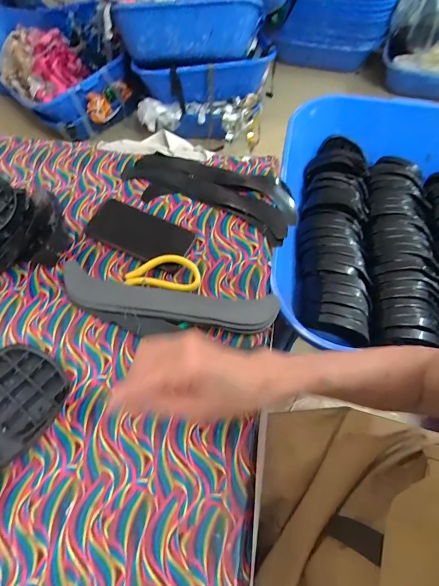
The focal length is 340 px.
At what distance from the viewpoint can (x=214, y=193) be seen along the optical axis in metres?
0.57

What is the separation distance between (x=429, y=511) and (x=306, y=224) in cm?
55.4

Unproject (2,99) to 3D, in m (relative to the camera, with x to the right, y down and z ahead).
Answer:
(-1.310, -1.169, 2.062)

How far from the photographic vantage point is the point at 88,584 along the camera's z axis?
330mm

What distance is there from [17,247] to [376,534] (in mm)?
546

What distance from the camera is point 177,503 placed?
0.36 meters

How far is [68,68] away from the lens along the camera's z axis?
160.6 cm

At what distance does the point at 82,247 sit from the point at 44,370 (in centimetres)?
20.4

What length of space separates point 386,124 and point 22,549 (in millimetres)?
1024

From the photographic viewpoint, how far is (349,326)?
1.966 ft

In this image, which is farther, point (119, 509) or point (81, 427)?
point (81, 427)

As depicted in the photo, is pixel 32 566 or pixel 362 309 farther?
pixel 362 309

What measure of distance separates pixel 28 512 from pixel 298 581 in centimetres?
30.9

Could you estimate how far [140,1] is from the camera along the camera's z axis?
4.412 ft

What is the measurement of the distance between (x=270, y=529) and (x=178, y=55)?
1641mm

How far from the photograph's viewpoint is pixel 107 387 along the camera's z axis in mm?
419

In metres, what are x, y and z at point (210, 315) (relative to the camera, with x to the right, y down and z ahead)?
(-0.011, 0.029, 0.435)

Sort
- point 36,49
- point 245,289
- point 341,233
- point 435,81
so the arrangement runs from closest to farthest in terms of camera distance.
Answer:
point 245,289 → point 341,233 → point 36,49 → point 435,81

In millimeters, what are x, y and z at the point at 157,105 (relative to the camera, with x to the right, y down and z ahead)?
(-275, -831, 1511)

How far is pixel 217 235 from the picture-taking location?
0.53 m

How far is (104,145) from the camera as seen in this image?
2.048 ft

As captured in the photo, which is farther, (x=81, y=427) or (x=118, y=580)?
(x=81, y=427)

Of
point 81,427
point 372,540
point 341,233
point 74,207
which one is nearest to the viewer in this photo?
point 372,540
